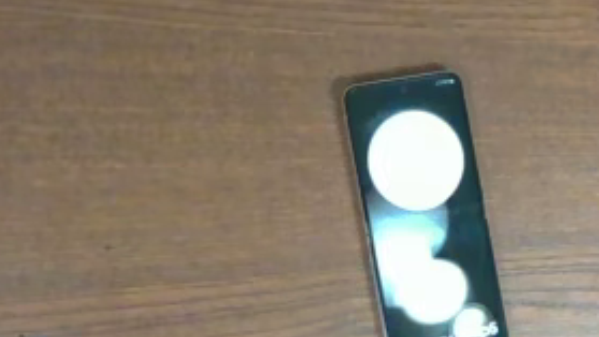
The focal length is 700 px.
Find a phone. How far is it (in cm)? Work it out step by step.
Position in the image: (436, 284)
Endpoints: (367, 232), (483, 211)
Apparent size = sqrt((483 - 367)^2 + (232 - 211)^2) = 118 px
Physical size ≈ 6.9 cm
Distance from the camera = focal length * physical size / apparent size = 700 * 6.9 / 118 = 40.9 cm
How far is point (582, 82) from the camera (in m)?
0.436
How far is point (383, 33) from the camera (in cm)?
40.7
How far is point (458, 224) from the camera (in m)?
0.401
